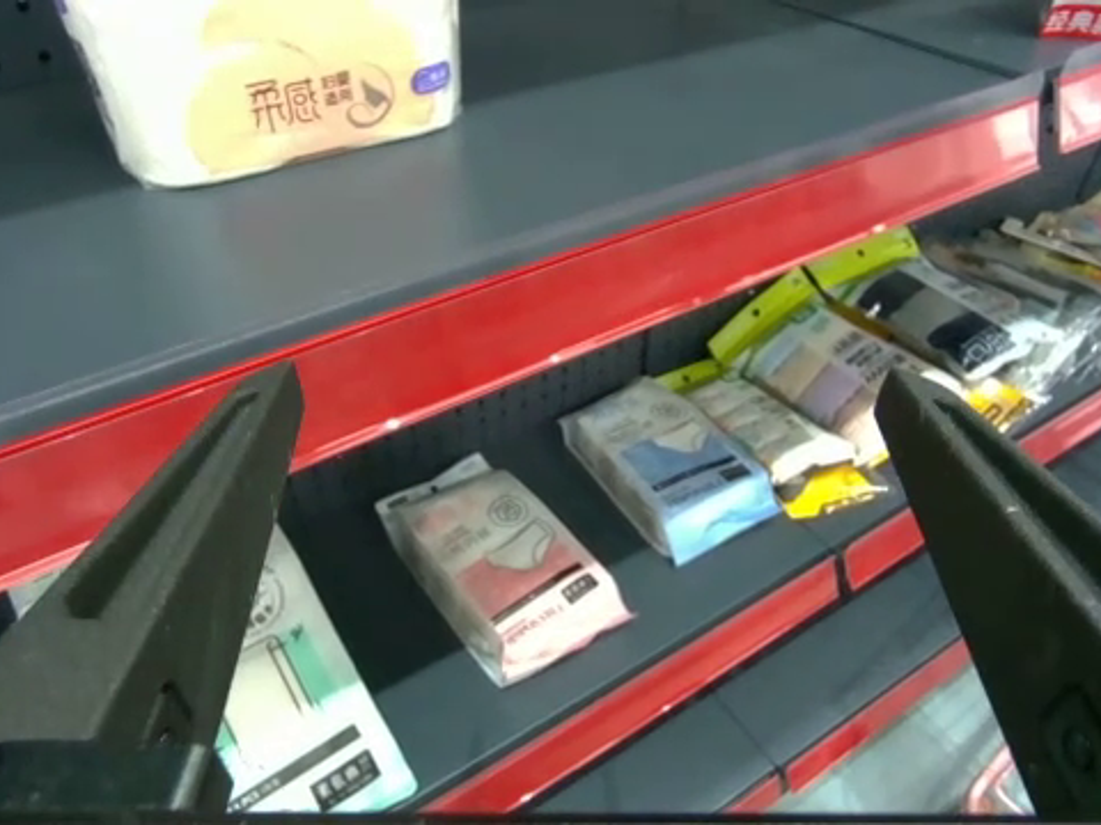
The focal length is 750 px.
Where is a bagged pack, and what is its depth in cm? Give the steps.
Pixel: (517, 583)
Endpoints: (438, 608), (558, 520)
Size in the image = √((558 − 438)² + (608 − 520)²) = 149 px
Actual size ≈ 13.0 cm
Depth = focal length × actual size ÷ size in the image = 750 × 13.0 ÷ 149 = 65.4 cm
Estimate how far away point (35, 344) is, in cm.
25.1
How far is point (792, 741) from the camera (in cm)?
96.6
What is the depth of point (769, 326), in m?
0.853
